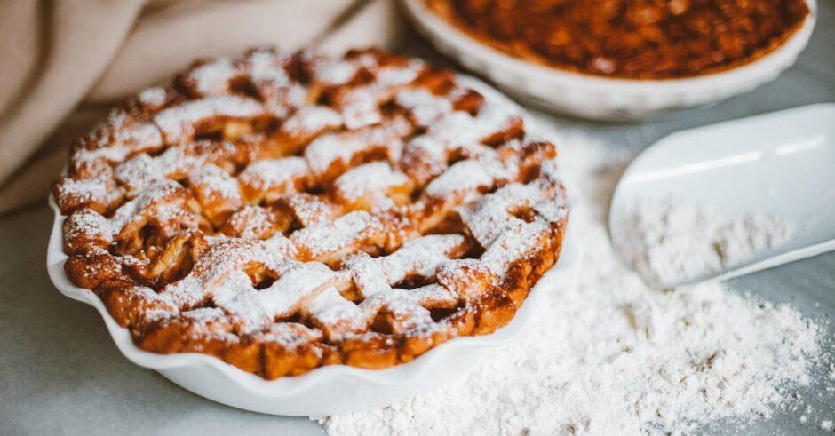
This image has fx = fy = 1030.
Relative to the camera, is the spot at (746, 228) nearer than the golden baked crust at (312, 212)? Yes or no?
no

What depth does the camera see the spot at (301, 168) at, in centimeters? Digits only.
54.1

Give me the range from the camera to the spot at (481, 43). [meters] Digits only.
0.638

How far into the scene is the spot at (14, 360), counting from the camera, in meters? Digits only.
0.522

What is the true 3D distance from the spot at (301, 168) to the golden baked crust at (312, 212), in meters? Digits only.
0.039

